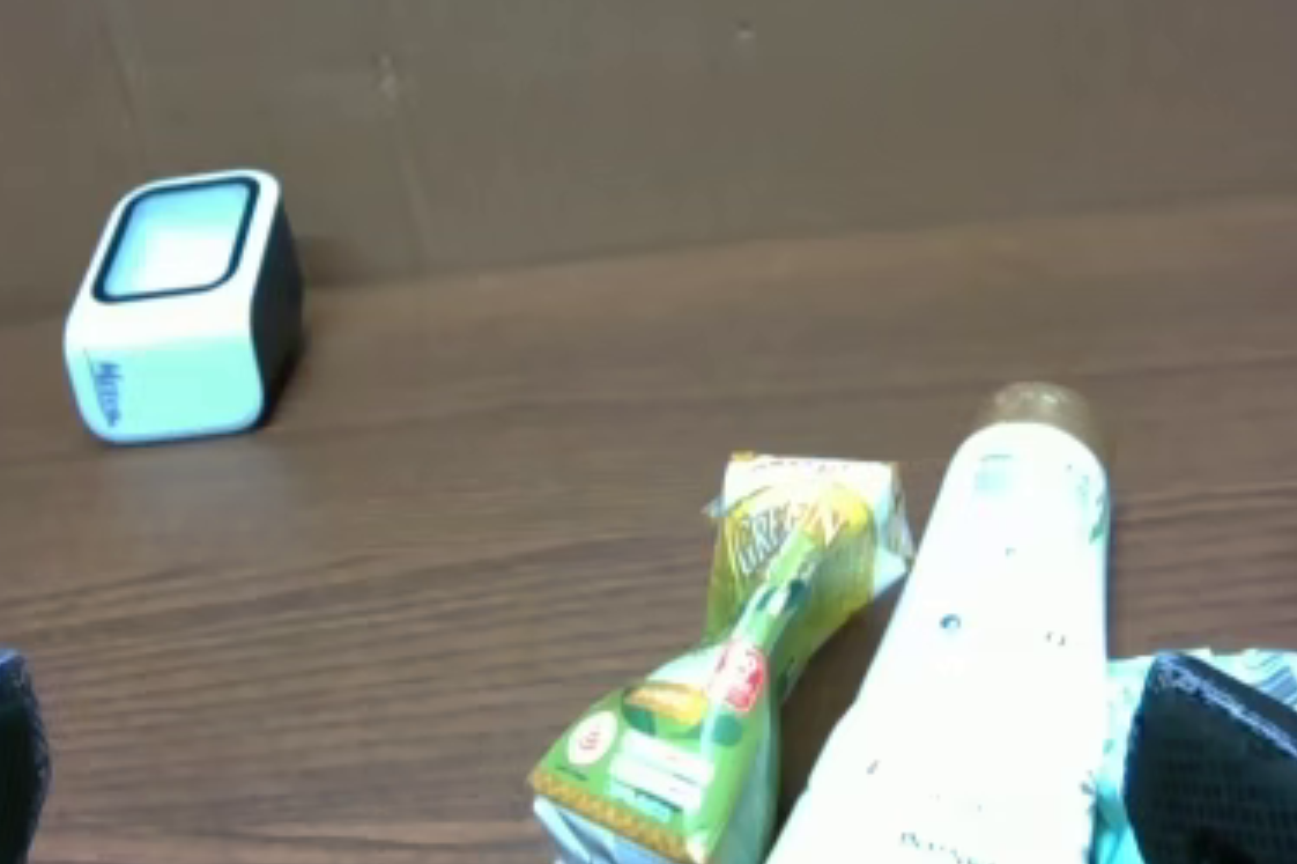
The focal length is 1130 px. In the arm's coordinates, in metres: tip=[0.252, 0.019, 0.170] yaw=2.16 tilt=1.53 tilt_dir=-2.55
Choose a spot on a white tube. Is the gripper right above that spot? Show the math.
White tube: pixel (931, 841)
Spot straight below the gripper: below the image
Gap right in the image ≈ 0.056 m
Gap up in the image ≈ 0.101 m
Image right, in the arm's axes = (cos(yaw), sin(yaw)) = (cos(2.16), sin(2.16)) = (-0.556, 0.831)
Image up, in the arm's axes = (-sin(yaw), cos(yaw)) = (-0.831, -0.556)
Move = gap right · image right + gap up · image up = 0.056 · (-0.556, 0.831) + 0.101 · (-0.831, -0.556) = (-0.115, -0.010) m
Target = tip + move = (0.252, 0.019) + (-0.115, -0.010) = (0.137, 0.009) m
Distance to move = √((-0.115)² + (-0.010)²) = 0.115 m
Lined up (within 0.02 m)? 0.115 ≥ 0.02, so no
